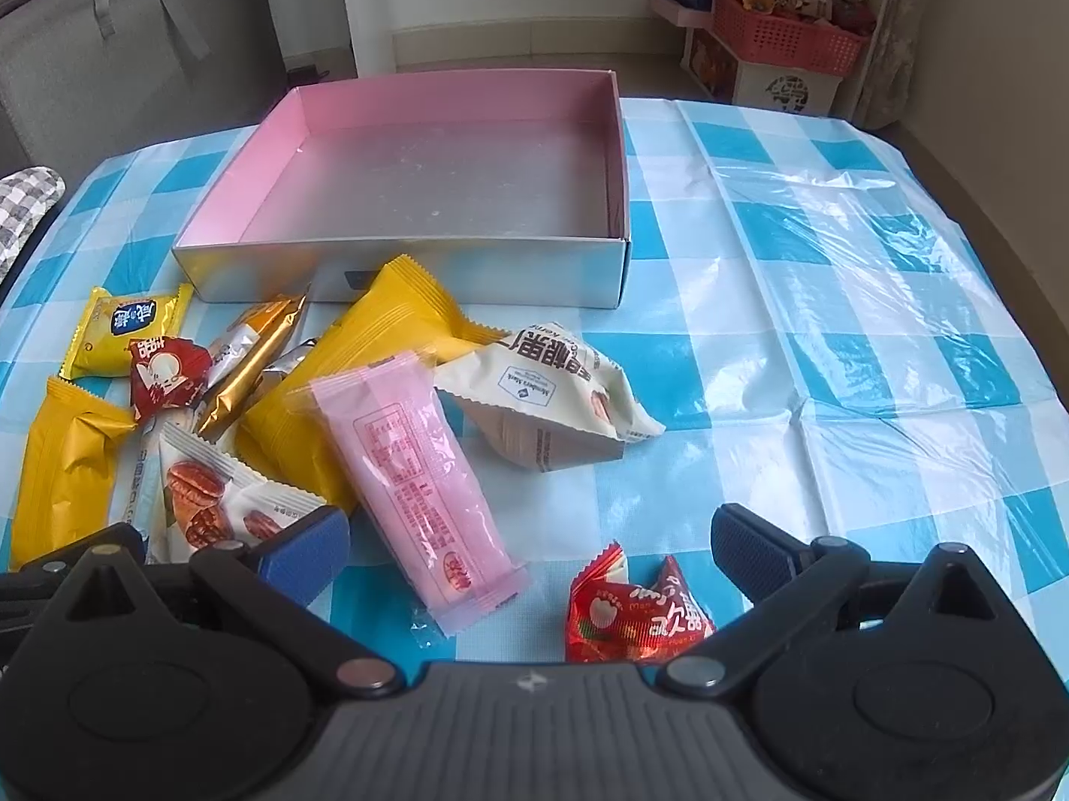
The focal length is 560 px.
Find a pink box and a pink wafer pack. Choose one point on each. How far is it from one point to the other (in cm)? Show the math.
Pink box: pixel (451, 95), depth ≈ 38.0 cm
Pink wafer pack: pixel (413, 463), depth ≈ 17.9 cm
Difference across the image ≈ 24.3 cm
Depth difference = 38.0 − 17.9 = 20.1 cm
Distance = √(difference across the image² + depth difference²) = √(24.3² + 20.1²) = 31.5 cm
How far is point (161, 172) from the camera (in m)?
0.39
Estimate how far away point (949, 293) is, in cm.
29.7
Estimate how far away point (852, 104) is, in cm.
92.0
